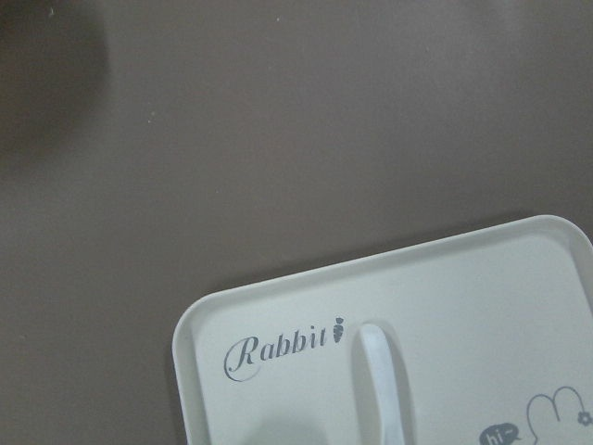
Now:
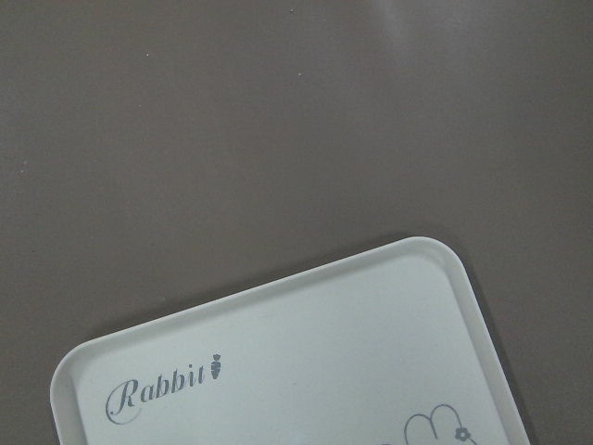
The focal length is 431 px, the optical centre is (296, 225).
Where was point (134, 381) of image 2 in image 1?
[254, 338]
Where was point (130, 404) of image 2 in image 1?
[249, 362]
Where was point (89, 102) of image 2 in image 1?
[218, 57]
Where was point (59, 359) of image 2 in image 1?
[178, 310]
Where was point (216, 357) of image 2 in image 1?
[339, 320]
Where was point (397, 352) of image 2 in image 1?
[522, 330]
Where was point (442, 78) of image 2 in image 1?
[567, 63]
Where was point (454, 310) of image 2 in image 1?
[578, 292]
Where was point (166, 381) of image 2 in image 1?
[287, 341]
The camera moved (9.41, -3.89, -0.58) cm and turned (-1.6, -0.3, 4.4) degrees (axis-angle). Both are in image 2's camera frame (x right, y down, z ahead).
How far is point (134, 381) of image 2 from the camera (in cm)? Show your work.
Match in image 1: (254, 338)
Lens distortion: small
Corrected for the turn = (254, 338) rotated by (1.6, 0.3, -4.4) degrees = (265, 328)
Parallax in x = 265 − 134 = 131 px
Pixels from centre = 265 − 296 = -31 px
Depth = (focal length × move right − pixels from centre × move ahead) / parallax = (431 × 9.41 − (-31) × (-0.58)) / 131 = (4055.71 − 17.98) / 131 = 4037.73 / 131 = 30.8 cm
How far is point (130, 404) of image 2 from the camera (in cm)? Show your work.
Match in image 1: (249, 362)
Lens distortion: small
Corrected for the turn = (249, 362) rotated by (1.6, 0.3, -4.4) degrees = (262, 352)
Parallax in x = 262 − 130 = 132 px
Pixels from centre = 262 − 296 = -34 px
Depth = (focal length × move right − pixels from centre × move ahead) / parallax = (431 × 9.41 − (-34) × (-0.58)) / 132 = (4055.71 − 19.72) / 132 = 4035.99 / 132 = 30.6 cm
